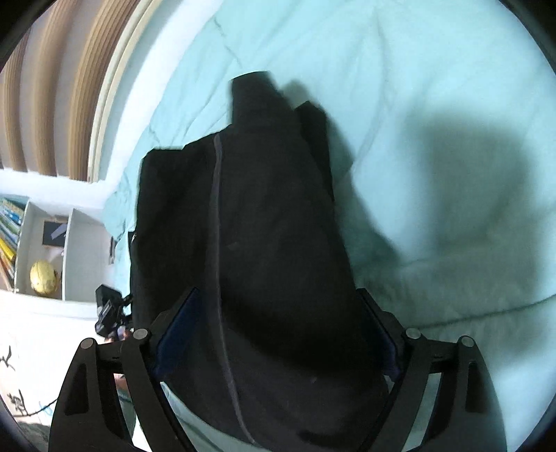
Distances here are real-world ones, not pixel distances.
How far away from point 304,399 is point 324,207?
0.319 feet

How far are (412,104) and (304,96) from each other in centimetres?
10.2

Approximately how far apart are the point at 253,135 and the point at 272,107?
3.0 cm

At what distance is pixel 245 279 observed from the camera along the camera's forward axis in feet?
0.35

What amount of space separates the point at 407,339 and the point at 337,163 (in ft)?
0.40

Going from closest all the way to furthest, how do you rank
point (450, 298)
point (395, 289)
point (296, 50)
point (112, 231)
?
point (450, 298), point (395, 289), point (296, 50), point (112, 231)

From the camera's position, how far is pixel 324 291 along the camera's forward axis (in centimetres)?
9.6

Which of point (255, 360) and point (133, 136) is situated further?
point (133, 136)

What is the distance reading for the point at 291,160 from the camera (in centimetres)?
12.2

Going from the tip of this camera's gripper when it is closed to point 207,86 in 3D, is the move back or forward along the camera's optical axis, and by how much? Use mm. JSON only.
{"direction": "forward", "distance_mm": 186}

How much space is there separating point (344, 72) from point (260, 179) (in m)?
0.12

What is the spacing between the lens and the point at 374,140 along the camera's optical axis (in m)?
0.12

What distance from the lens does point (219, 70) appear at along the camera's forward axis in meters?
0.29

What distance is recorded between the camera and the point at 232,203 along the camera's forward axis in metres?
0.12

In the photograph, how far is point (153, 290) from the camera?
137mm

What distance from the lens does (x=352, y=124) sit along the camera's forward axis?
13.0 centimetres

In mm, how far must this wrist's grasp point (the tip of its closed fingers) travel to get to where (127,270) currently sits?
939

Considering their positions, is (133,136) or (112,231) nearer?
(133,136)

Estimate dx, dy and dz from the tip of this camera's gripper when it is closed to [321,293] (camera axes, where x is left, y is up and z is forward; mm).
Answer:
(-19, 8, -34)

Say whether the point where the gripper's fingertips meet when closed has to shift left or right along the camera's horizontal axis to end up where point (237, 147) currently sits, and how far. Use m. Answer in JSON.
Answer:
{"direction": "left", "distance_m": 0.028}

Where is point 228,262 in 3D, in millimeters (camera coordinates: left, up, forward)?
(28, -16, 114)

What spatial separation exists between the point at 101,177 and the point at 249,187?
1098 mm

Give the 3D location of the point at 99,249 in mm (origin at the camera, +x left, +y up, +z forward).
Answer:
(1195, -111, 1053)

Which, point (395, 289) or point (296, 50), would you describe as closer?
point (395, 289)

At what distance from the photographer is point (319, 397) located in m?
0.07

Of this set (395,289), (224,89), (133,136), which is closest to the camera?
(395,289)

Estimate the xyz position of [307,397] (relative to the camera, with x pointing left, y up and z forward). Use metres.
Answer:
(-0.013, -0.075, 0.075)
